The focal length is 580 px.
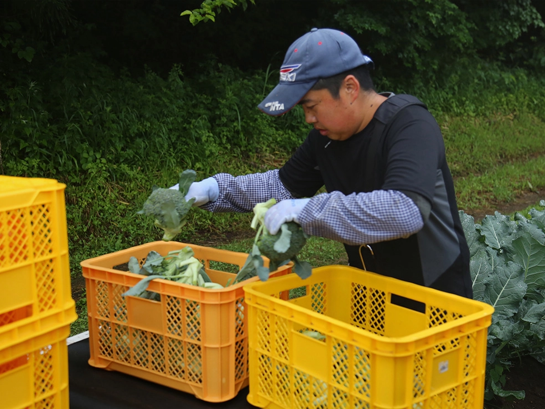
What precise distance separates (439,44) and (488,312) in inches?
343

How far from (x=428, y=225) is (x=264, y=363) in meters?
0.78

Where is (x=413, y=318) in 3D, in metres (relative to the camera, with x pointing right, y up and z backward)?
(0.50, -0.41, -2.09)

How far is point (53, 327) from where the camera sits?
1720 millimetres

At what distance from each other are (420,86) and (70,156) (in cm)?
617

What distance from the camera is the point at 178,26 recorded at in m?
8.05

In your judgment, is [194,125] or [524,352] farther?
[194,125]

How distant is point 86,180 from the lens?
557cm

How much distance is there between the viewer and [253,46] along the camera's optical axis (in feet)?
28.8

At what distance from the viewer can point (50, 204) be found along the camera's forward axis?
1688 millimetres

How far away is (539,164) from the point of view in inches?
346

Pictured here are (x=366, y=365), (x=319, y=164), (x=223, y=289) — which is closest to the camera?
(x=366, y=365)

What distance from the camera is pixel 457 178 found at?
8196mm

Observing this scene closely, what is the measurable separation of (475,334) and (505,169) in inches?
288

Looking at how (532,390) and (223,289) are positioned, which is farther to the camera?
(532,390)

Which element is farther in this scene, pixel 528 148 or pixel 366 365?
pixel 528 148

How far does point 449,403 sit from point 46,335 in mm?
1209

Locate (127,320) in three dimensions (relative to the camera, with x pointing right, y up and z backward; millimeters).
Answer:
(-546, -436, -2195)

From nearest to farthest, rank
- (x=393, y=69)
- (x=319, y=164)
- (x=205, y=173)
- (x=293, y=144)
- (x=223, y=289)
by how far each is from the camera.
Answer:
(x=223, y=289)
(x=319, y=164)
(x=205, y=173)
(x=293, y=144)
(x=393, y=69)

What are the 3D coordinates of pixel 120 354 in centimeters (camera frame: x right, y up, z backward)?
(-58, -57, -222)

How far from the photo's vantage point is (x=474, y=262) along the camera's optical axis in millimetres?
2824

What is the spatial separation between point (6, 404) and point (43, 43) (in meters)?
5.25

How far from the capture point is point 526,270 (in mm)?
2893
